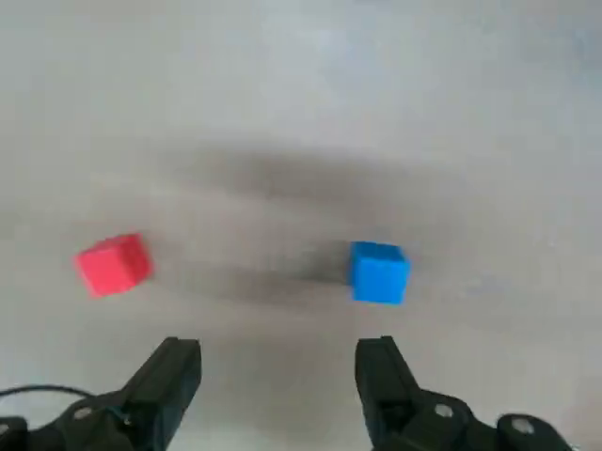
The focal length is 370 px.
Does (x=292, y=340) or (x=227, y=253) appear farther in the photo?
(x=292, y=340)

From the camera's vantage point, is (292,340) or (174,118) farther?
(292,340)

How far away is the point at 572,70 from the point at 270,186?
22.5cm

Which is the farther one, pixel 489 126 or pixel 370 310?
pixel 370 310

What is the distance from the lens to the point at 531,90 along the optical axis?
0.252 meters

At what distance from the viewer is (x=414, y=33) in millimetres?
242

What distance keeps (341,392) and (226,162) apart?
0.230 meters

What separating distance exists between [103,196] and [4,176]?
7.6cm

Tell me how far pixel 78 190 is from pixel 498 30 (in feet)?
1.058

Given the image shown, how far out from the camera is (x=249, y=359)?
32.4cm

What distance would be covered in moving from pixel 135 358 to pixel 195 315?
7.4cm

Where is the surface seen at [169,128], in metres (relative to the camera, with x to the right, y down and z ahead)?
(-0.097, -0.074, 0.263)

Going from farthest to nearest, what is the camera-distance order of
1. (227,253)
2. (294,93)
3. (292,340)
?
(292,340), (227,253), (294,93)

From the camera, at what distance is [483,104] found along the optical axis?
255 mm

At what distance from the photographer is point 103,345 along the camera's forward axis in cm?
32.2

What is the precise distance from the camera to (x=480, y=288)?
0.300 meters

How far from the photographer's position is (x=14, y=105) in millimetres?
260

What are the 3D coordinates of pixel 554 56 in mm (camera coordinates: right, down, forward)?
(170, -117, 245)

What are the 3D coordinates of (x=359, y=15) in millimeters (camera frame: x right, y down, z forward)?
(37, -142, 239)

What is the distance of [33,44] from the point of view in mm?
247

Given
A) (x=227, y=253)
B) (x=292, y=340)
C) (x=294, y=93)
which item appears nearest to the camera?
(x=294, y=93)

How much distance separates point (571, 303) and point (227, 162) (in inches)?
12.03

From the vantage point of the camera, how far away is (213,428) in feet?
1.146
